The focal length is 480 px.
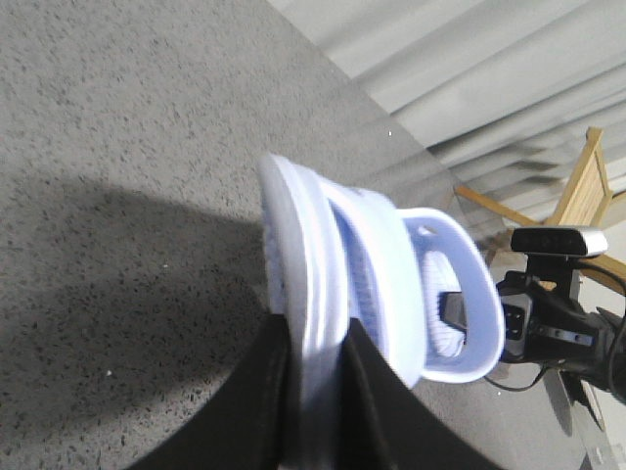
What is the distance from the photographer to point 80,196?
0.234 m

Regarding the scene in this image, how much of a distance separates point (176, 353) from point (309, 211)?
164 mm

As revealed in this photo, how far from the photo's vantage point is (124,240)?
0.247 metres

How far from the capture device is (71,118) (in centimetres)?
24.6

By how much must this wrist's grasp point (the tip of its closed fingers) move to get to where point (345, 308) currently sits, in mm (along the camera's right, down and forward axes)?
(8, -12, -8)

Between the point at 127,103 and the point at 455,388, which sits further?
the point at 455,388

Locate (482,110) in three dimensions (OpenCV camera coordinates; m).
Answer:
(0.288, -0.180, 0.827)

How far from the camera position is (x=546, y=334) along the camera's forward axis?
0.370 metres

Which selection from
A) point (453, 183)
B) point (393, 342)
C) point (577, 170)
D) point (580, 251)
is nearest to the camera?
point (393, 342)

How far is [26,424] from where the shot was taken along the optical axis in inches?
7.12

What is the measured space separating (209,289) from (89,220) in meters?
0.082

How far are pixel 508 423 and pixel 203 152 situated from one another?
25.70 inches

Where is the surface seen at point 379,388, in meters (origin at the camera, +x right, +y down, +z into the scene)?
(0.011, 0.029, 0.082)

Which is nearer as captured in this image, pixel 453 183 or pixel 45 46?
pixel 45 46

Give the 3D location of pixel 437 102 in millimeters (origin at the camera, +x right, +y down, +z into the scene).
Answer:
(201, -183, 783)

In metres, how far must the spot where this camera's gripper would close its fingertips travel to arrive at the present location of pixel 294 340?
0.015

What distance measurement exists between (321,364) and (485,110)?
0.812 meters

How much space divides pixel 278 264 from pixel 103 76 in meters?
0.201

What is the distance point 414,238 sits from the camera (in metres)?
0.307

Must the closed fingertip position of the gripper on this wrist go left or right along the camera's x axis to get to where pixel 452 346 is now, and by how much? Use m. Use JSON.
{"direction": "right", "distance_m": 0.097}

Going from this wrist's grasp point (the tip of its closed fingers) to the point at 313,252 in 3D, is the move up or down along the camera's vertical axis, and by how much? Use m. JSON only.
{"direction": "up", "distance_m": 0.025}

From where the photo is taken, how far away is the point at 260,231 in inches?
13.89

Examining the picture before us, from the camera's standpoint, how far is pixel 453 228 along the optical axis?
305mm

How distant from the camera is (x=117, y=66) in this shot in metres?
0.286

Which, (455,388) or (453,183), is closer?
(455,388)

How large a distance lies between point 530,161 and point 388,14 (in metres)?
0.612

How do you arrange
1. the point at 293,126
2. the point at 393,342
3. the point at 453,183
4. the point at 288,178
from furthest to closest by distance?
the point at 453,183, the point at 293,126, the point at 393,342, the point at 288,178
